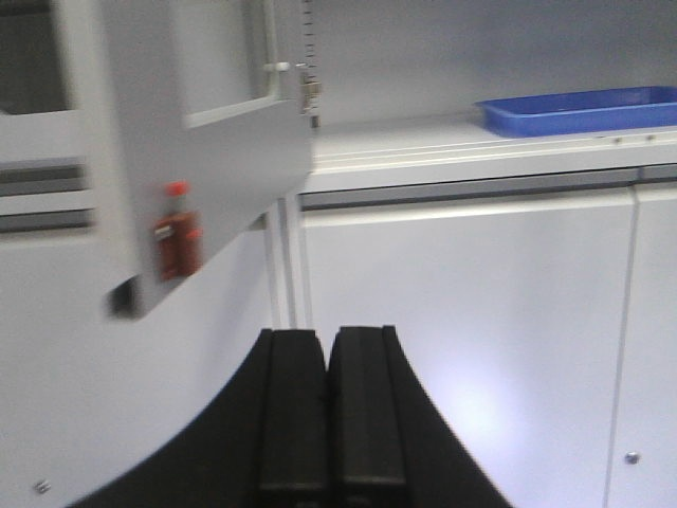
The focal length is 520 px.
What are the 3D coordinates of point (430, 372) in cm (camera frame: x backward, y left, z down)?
(-73.3, -14.5, 19.7)

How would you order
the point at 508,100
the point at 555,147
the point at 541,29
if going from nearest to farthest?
the point at 555,147, the point at 508,100, the point at 541,29

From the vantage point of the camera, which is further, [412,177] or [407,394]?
[412,177]

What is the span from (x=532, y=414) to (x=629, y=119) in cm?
43.5

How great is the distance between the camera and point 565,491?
0.78 metres

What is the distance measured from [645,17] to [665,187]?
0.53 meters

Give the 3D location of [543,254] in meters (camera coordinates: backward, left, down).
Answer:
(-0.679, -0.280, 0.031)

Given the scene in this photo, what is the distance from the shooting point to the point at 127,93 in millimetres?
268

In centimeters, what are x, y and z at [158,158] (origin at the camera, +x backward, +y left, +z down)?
(-29.3, 9.4, -4.1)

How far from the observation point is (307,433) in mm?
82

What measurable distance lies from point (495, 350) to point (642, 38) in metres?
0.74

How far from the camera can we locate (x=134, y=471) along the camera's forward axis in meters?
0.07

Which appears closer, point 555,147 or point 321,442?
point 321,442

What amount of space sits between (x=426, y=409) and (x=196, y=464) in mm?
38

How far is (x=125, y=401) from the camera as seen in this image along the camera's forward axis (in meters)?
0.77

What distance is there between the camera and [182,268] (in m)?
0.30

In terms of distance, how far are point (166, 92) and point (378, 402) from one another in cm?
26.2

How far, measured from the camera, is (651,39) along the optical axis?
103.1cm

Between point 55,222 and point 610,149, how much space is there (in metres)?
0.72

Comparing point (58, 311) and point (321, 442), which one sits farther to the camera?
point (58, 311)

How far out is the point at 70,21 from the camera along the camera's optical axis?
250mm

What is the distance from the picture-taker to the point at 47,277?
723 mm

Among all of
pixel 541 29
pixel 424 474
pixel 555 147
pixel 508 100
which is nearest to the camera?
pixel 424 474
